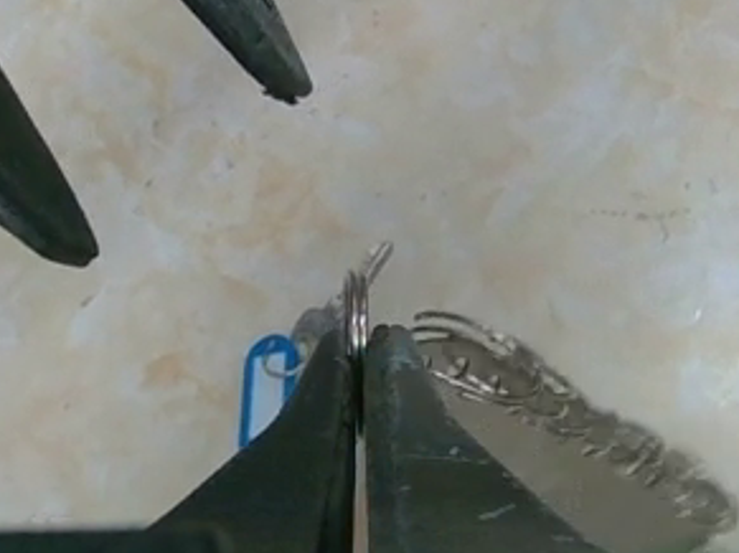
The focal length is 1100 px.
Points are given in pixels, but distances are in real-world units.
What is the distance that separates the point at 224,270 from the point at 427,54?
11.5 cm

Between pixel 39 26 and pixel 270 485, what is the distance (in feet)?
1.654

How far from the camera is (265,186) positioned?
17.05 inches

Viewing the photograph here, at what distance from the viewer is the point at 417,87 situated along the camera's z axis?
41.5cm

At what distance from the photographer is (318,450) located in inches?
3.98

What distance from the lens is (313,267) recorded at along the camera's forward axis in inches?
16.03

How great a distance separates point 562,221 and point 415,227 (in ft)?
0.182

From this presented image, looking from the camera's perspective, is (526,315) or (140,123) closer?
(526,315)

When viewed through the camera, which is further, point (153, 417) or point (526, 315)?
point (153, 417)

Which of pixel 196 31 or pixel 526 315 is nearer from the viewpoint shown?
pixel 526 315

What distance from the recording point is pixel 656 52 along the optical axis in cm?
37.1

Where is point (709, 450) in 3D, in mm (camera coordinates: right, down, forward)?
(97, 49, 315)

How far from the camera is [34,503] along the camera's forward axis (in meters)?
0.429

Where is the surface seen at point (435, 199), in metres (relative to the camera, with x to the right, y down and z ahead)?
(0.024, -0.028, 0.392)

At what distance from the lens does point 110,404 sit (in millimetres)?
430

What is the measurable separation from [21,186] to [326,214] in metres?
0.253

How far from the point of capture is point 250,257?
42.3 centimetres
